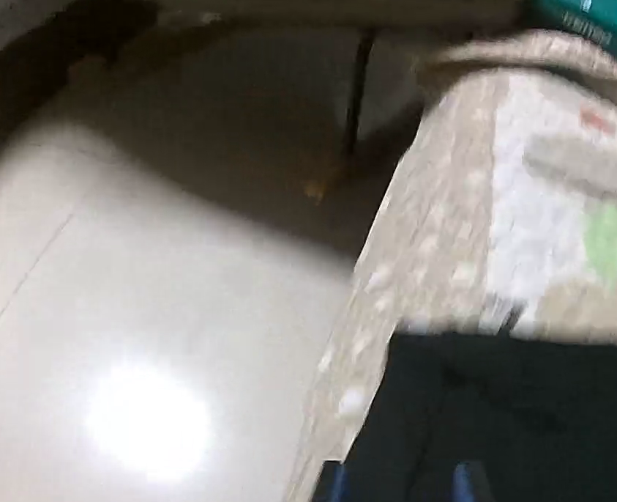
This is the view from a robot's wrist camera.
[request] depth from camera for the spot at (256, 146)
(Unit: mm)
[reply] ~824 millimetres
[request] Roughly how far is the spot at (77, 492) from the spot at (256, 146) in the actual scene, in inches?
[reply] ~24.8 inches
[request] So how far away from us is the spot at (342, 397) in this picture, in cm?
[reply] ~24.1 centimetres
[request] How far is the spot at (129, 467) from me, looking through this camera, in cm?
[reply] ~47.5 centimetres
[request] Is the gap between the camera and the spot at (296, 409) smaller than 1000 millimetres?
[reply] Yep
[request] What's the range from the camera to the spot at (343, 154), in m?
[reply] ~0.700 metres
